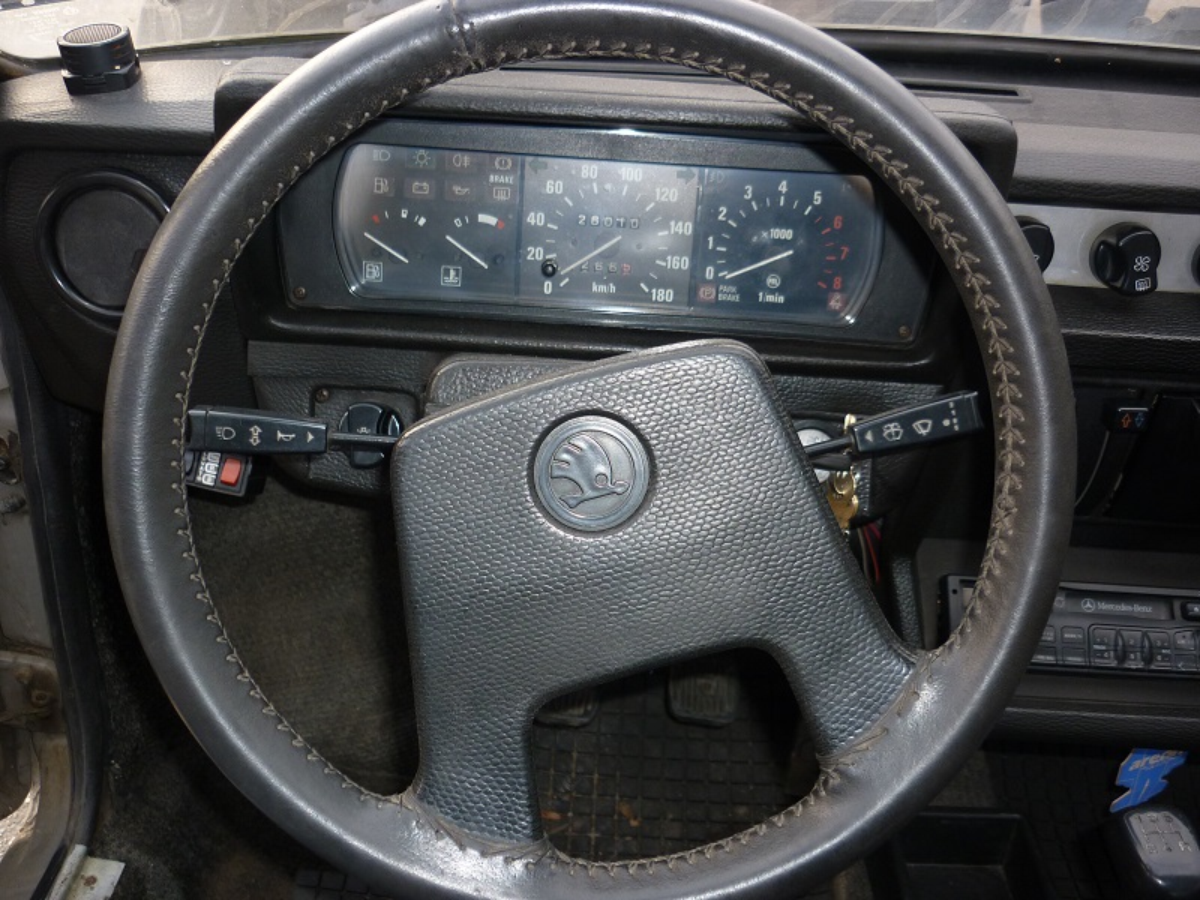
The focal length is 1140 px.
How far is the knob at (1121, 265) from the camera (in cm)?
63.0
